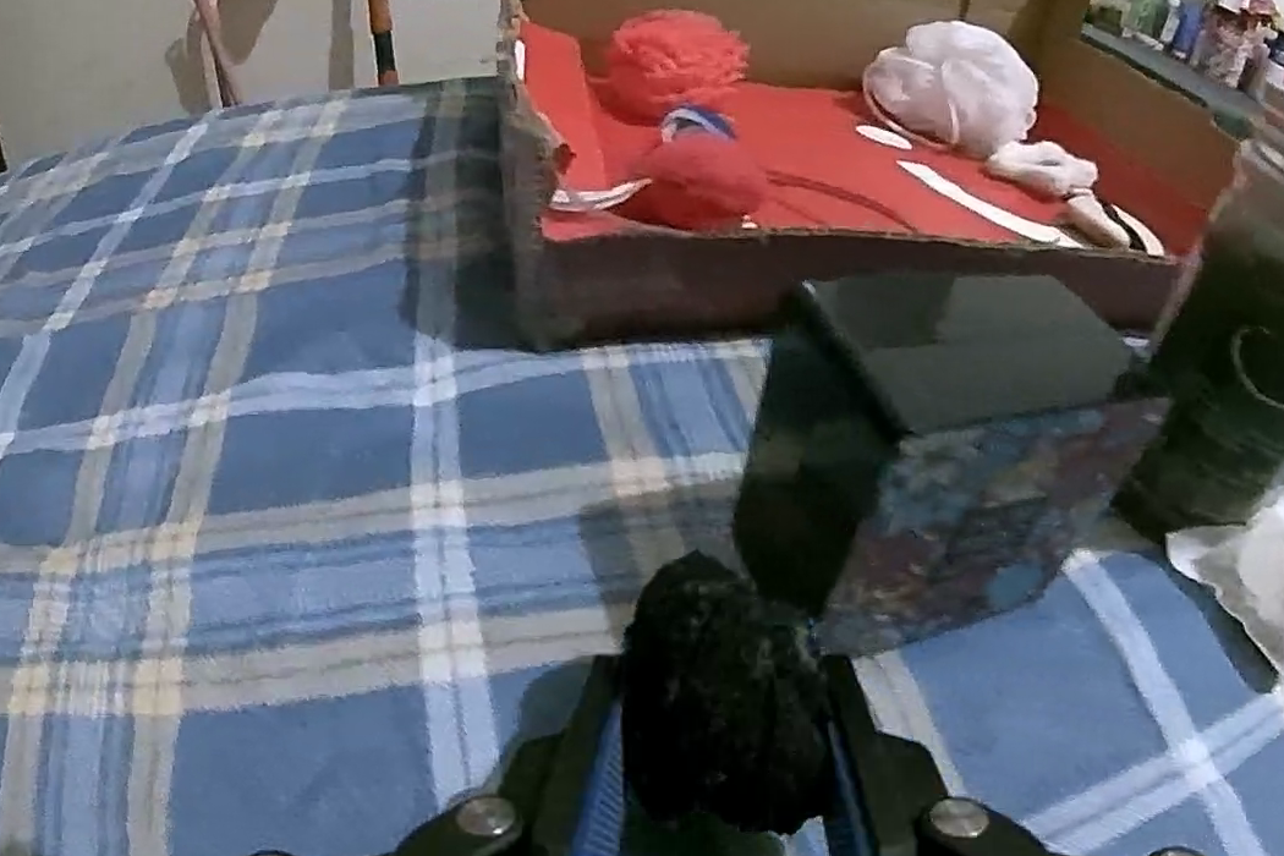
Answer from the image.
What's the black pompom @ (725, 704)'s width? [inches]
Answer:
~1.2 in.
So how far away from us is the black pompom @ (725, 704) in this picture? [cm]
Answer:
~9.7 cm.
